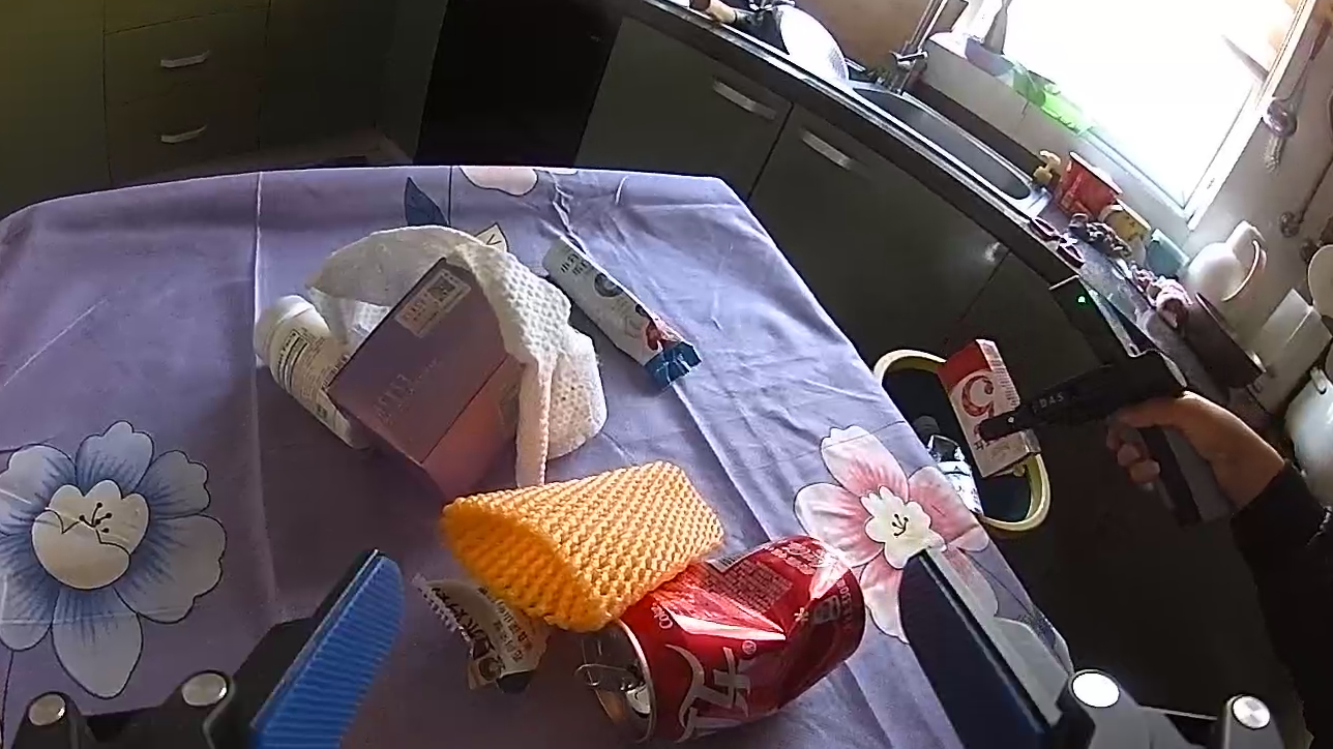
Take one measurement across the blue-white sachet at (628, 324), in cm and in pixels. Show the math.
Actual span ≈ 12.7 cm
Edges: (546, 252), (686, 374)
Span in pixels = √((686 − 546)² + (374 − 252)²) = 186 px
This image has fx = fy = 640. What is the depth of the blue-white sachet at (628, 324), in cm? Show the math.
Distance from the camera = focal length × actual span / span in pixels = 640 × 12.7 / 186 = 43.7 cm
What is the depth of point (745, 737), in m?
0.26
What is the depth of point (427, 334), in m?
0.24
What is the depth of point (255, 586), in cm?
22.8
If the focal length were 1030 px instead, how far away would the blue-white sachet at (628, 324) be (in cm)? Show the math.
Distance from the camera = focal length × actual span / span in pixels = 1030 × 12.7 / 186 = 70.3 cm
